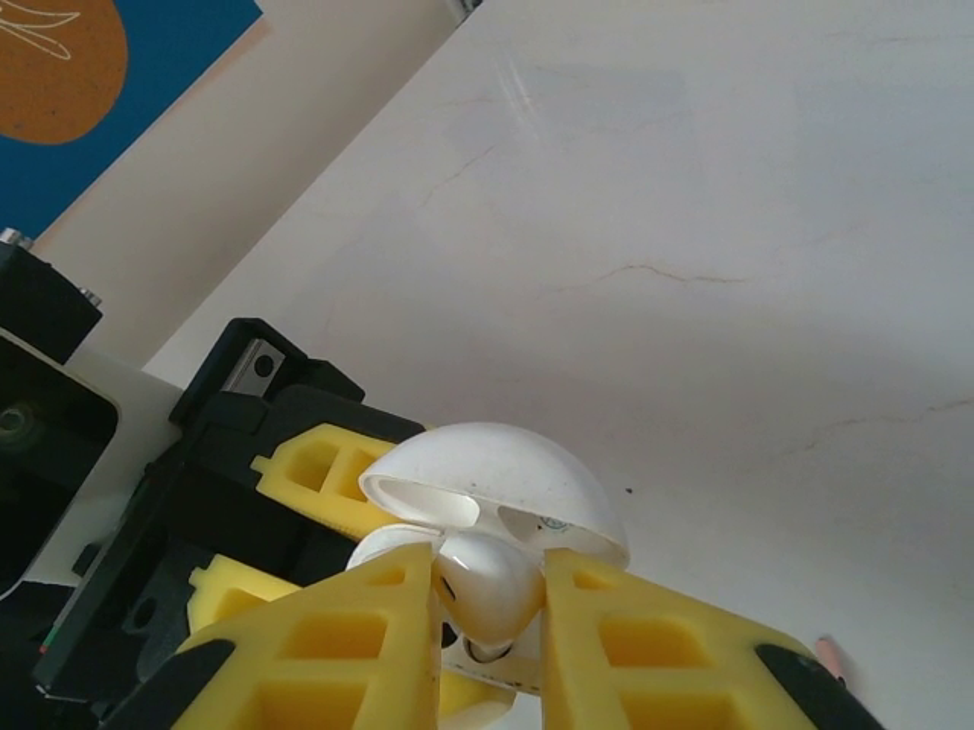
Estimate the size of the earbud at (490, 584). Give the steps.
Physical size ≈ 1.6 cm
Opposite edges: (463, 533), (516, 635)
Size in the image = √((516 − 463)² + (635 − 533)²) = 115 px
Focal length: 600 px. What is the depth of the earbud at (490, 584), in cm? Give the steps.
Depth = focal length × physical size ÷ size in the image = 600 × 1.6 ÷ 115 = 8.3 cm
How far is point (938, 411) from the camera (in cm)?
26.4
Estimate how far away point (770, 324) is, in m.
0.321
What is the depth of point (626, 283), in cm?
37.9
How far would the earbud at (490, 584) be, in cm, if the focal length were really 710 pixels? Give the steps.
Depth = focal length × physical size ÷ size in the image = 710 × 1.6 ÷ 115 = 9.9 cm
